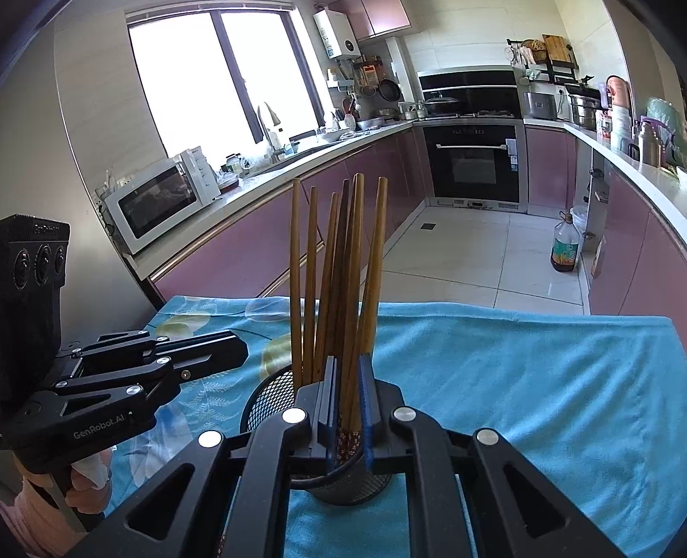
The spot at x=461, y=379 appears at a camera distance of 0.22 meters.
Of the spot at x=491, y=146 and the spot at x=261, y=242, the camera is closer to the spot at x=261, y=242.
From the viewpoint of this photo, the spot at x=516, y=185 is 1.72 meters away.
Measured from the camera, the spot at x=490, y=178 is 1.83 meters away.
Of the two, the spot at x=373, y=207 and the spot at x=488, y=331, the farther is the spot at x=373, y=207.
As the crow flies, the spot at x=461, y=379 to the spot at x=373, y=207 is 1.48 meters.
